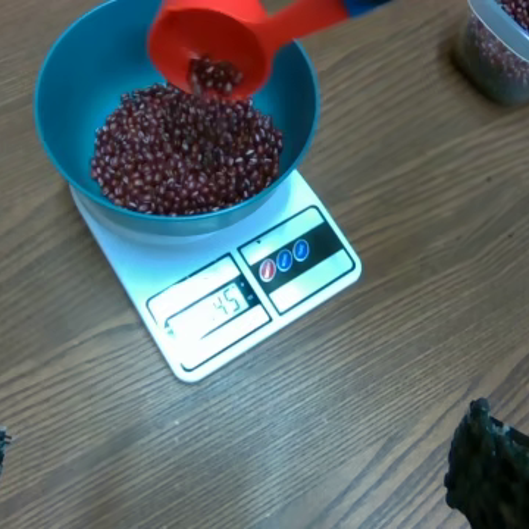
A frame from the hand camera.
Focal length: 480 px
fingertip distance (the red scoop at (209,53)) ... 0.218m
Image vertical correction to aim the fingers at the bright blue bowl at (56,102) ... up
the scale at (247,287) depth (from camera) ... 0.329m
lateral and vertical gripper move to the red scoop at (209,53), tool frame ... left by 0.013m and up by 0.062m
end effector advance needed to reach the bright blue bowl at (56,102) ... 0.234m
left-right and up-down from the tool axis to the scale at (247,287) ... right by 0.009m and down by 0.086m
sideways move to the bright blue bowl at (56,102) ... left by 0.109m
